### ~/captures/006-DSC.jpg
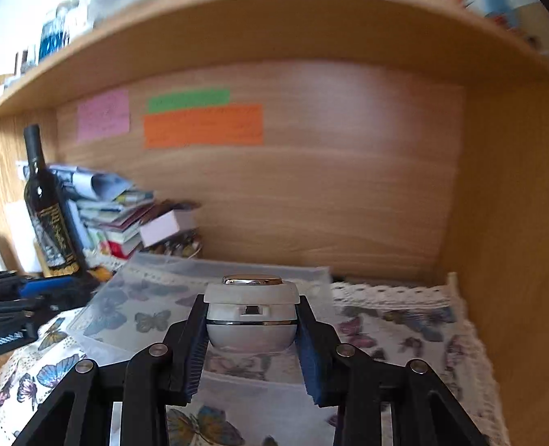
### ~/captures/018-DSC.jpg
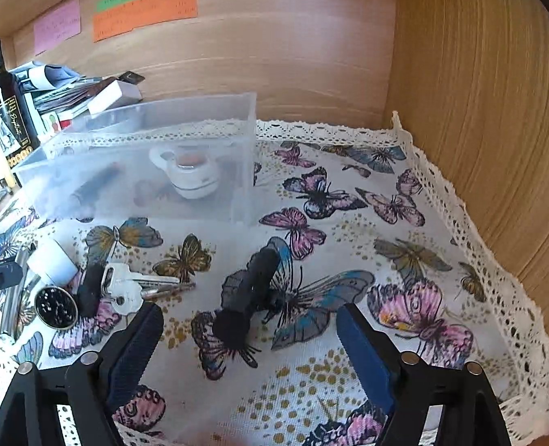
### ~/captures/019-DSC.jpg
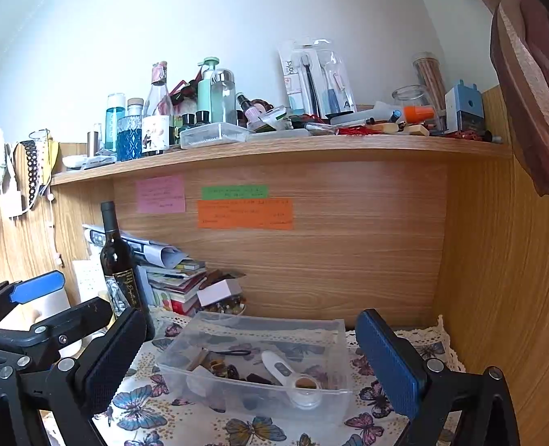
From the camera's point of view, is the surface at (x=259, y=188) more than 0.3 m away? Yes
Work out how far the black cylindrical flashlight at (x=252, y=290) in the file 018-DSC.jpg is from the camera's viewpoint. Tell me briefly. That's 0.139 m.
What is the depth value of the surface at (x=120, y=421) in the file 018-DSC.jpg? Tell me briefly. The depth is 0.078 m.
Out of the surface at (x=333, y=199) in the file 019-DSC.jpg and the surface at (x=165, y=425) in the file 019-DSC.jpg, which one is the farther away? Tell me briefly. The farther one is the surface at (x=333, y=199) in the file 019-DSC.jpg.
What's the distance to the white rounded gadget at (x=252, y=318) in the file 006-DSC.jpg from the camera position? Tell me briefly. It's roughly 0.093 m from the lens.
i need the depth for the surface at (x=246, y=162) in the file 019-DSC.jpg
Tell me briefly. Close to 0.381 m.
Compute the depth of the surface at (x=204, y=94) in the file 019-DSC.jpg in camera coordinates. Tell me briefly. 0.398 m.
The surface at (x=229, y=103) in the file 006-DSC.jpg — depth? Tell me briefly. The surface at (x=229, y=103) in the file 006-DSC.jpg sits about 0.334 m away.
